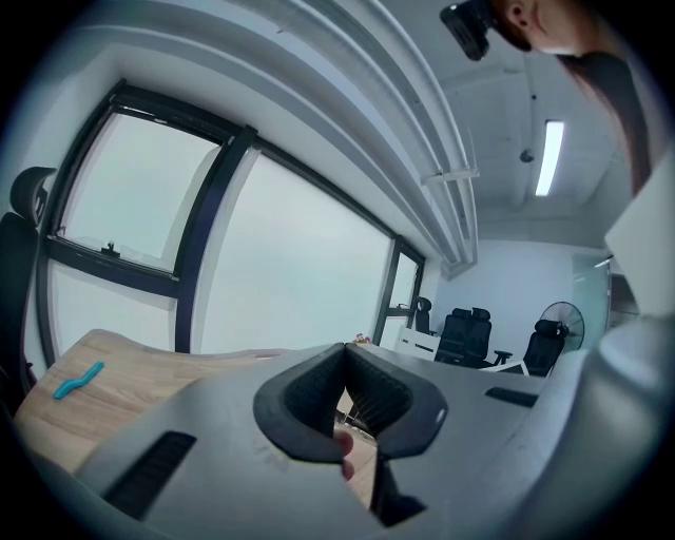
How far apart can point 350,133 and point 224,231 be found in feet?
3.010

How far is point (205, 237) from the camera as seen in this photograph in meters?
0.592

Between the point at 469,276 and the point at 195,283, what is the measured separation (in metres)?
3.594

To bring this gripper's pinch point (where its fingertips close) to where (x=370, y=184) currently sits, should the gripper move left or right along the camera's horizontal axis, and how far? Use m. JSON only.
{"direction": "right", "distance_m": 0.204}

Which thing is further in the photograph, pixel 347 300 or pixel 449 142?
pixel 347 300

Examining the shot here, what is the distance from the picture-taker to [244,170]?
2.385ft

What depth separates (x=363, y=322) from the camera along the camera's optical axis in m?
1.552

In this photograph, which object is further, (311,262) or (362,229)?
(362,229)

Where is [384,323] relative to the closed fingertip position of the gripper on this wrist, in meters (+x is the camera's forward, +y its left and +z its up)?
(1.514, -0.484, -0.541)

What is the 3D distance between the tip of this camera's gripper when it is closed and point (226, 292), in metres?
0.912

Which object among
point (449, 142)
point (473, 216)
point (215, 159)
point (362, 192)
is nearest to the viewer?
point (215, 159)

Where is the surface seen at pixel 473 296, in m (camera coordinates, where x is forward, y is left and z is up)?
(2.322, -2.396, -0.515)

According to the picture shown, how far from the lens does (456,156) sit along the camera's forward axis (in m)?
0.709

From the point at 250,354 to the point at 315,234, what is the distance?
2.727ft

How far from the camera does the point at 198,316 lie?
67.0 centimetres

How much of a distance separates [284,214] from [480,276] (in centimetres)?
324.4

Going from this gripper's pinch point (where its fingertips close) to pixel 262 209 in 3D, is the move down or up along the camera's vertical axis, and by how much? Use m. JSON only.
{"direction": "up", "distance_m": 0.396}

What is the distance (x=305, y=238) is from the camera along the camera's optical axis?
105.0cm

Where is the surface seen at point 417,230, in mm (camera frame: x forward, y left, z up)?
(1450, -771, 371)

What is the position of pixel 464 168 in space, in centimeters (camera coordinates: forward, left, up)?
(76.7, -81.4, 64.7)

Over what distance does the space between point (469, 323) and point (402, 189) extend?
214.1cm

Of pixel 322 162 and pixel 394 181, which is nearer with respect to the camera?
pixel 322 162

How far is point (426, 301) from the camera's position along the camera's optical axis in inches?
59.36

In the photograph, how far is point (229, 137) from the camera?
1.920 feet

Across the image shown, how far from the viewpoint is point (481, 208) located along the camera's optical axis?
8.168ft

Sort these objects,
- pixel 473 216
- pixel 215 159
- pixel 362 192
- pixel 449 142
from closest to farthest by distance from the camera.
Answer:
pixel 215 159 < pixel 449 142 < pixel 362 192 < pixel 473 216

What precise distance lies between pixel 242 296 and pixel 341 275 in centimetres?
74.8
